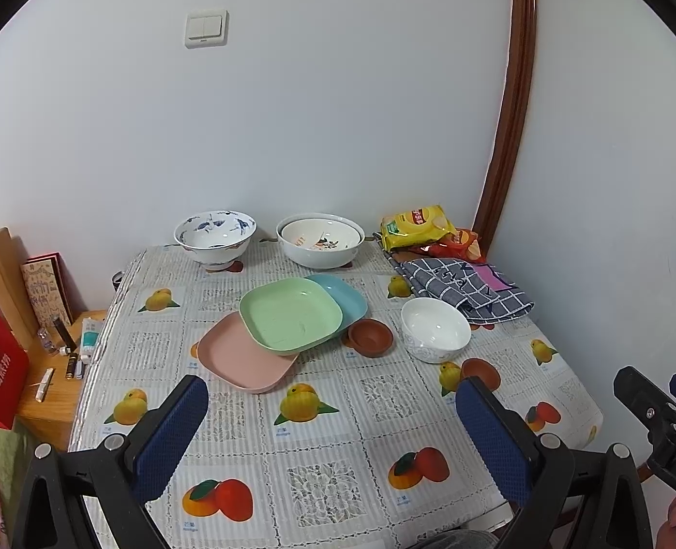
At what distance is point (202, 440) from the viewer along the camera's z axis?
296mm

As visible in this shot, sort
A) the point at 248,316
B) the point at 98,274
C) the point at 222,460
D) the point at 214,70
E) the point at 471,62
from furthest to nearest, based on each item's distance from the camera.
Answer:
the point at 98,274
the point at 471,62
the point at 214,70
the point at 248,316
the point at 222,460

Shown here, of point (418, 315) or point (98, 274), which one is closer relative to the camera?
point (418, 315)

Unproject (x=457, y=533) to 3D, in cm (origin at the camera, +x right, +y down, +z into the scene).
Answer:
(13.2, 27.5, 21.0)

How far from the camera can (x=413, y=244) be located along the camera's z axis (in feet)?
2.365

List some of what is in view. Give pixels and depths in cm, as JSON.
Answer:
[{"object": "table", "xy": [328, 441], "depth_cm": 32.5}]

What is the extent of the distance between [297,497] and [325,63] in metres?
0.763

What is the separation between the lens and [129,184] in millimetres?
553

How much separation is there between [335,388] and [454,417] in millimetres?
178

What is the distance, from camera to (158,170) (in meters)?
0.564

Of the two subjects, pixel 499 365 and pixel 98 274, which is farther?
pixel 98 274

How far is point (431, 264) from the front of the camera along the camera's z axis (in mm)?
632

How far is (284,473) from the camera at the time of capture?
0.282m

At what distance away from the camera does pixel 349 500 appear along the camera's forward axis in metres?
0.262

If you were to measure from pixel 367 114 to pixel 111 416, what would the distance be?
764mm

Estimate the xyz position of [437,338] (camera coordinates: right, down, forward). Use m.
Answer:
(0.172, 0.110, 0.489)

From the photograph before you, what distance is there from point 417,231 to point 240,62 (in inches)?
22.03

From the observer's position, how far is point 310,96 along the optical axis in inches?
22.58
